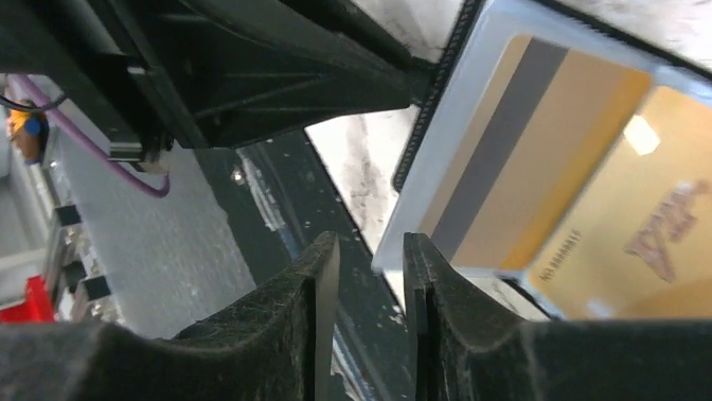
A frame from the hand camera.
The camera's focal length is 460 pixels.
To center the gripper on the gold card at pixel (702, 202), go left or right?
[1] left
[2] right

2

